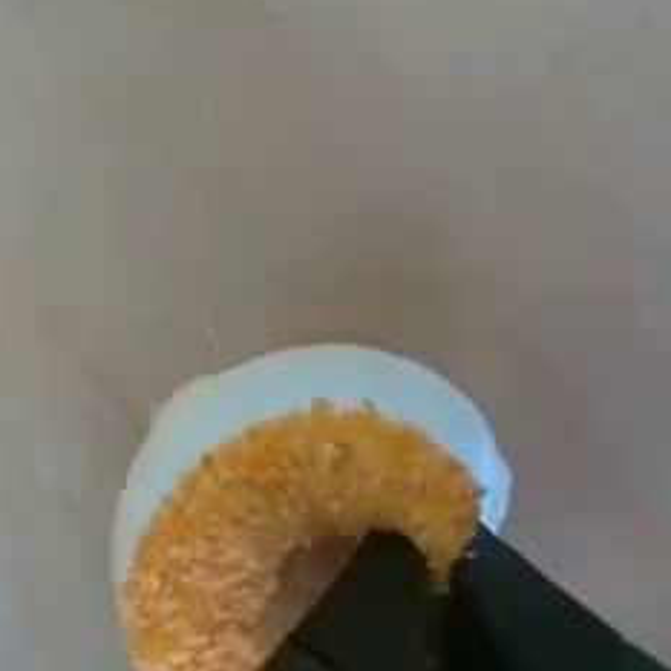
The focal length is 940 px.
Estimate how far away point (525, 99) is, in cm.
11.2
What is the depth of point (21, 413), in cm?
13.3
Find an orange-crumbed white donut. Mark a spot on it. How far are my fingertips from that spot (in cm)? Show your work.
Where the fingertips would meet: at (445, 568), depth ≈ 10.9 cm
Orange-crumbed white donut: at (329, 470), depth ≈ 9.8 cm
Ahead = object depth - fingertip depth = 9.8 - 10.9 = -1.1 cm
Right of the fingertips ≈ -1.3 cm
Down from the fingertips ≈ -1.2 cm
Straight-line distance = sqrt(ahead^2 + right^2 + down^2) = sqrt((-1.1)^2 + (-1.3)^2 + (-1.2)^2) = 2.1 cm
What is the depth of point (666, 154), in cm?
11.2
